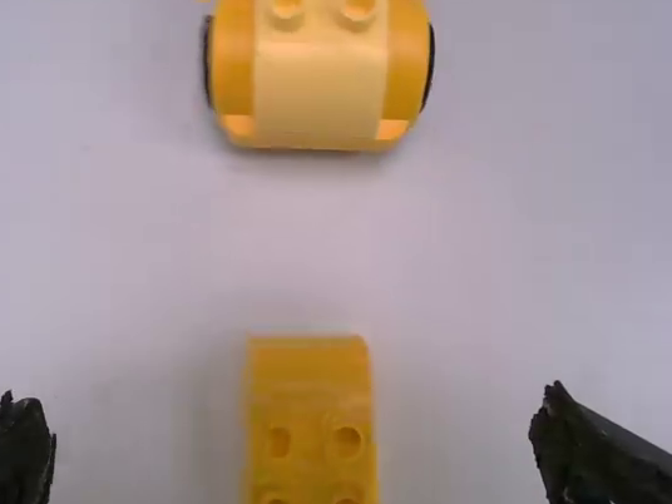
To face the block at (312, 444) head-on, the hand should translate 0.7 cm right and 2.0 cm down.
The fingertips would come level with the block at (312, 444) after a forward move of 1.3 cm.
